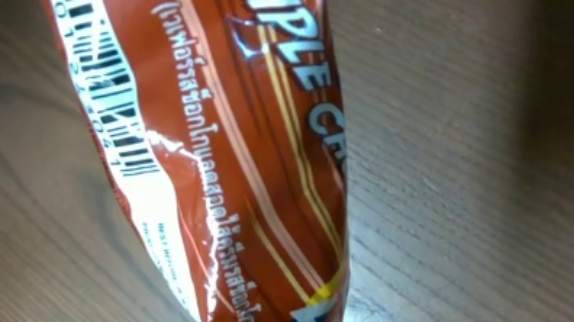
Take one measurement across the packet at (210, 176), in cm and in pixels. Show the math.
Real span ≈ 2.7 cm
Opposite edges: (120, 204), (344, 137)
Apparent span = √((344 − 120)² + (204 − 137)²) = 234 px
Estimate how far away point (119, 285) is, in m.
0.287
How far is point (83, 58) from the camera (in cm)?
5.0
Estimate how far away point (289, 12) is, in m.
0.051
